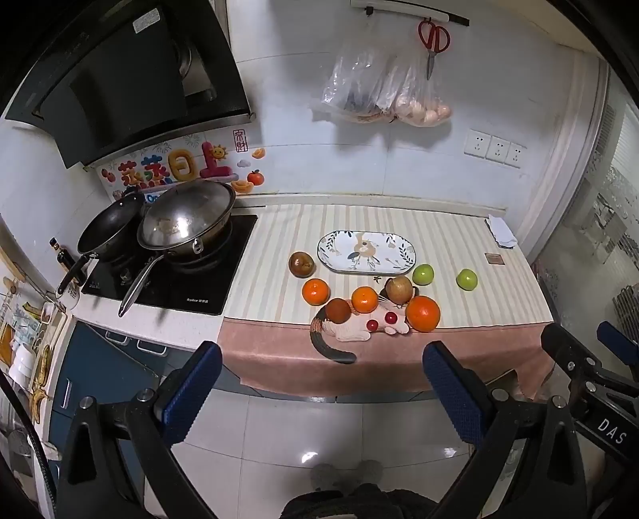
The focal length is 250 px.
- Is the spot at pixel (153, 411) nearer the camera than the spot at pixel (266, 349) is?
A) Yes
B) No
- A)
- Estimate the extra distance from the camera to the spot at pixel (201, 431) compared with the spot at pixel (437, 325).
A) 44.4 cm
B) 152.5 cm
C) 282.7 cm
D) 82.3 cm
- A)
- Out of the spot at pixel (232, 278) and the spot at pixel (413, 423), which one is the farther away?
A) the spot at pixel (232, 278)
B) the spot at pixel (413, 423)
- B)
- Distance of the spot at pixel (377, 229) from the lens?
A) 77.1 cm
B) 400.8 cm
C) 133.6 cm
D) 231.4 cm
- A)
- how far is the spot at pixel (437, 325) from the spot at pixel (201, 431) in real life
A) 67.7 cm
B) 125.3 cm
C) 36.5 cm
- B)
